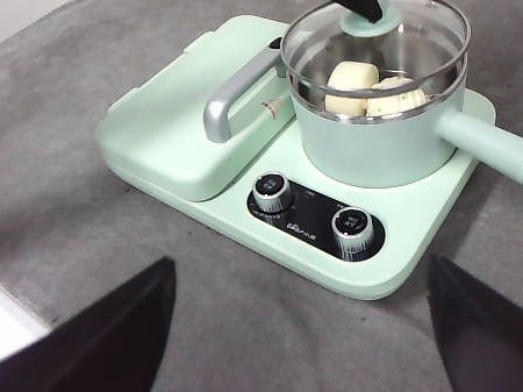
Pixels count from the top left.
### Forward gap along the tool axis between gripper tips and the smooth rounded cream-white block bun located at <350, 76> in centimeters?
36.1

### need to line the fingers up with the smooth rounded cream-white block bun located at <350, 76>, which way, left or right?
right

